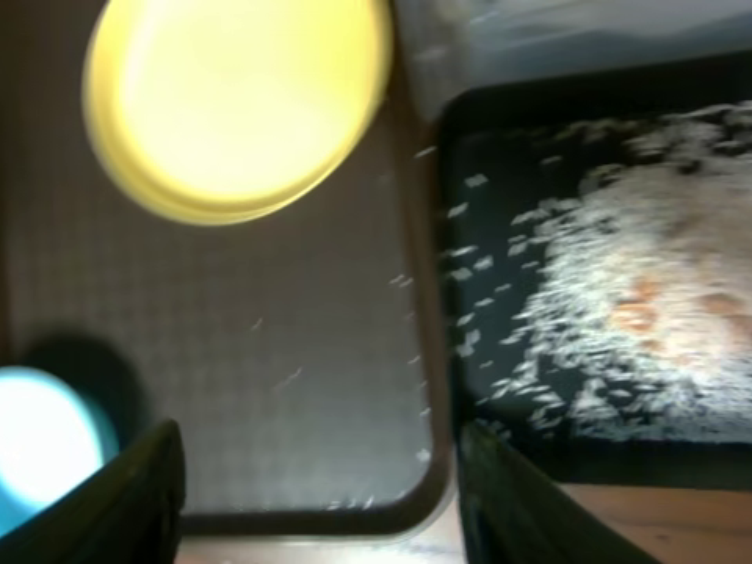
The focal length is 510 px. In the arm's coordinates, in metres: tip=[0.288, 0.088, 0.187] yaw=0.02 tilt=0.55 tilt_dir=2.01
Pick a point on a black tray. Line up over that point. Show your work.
Black tray: at (680, 86)
Where the gripper would land: (401, 367)
Offset right in the picture ≈ 0.138 m
Offset up in the picture ≈ 0.141 m
Picture right, in the arm's axes = (cos(yaw), sin(yaw)) = (cos(0.02), sin(0.02)) = (1.000, 0.020)
Picture up, in the arm's axes = (-sin(yaw), cos(yaw)) = (-0.020, 1.000)
Move = offset right × picture right + offset up × picture up = 0.138 × (1.000, 0.020) + 0.141 × (-0.020, 1.000) = (0.135, 0.144) m
New position = tip + move = (0.288, 0.088) + (0.135, 0.144) = (0.423, 0.232) m
Length of the move = √(0.135² + 0.144²) = 0.197 m
Already lined up (within 0.02 m)? 0.197 ≥ 0.02, so no
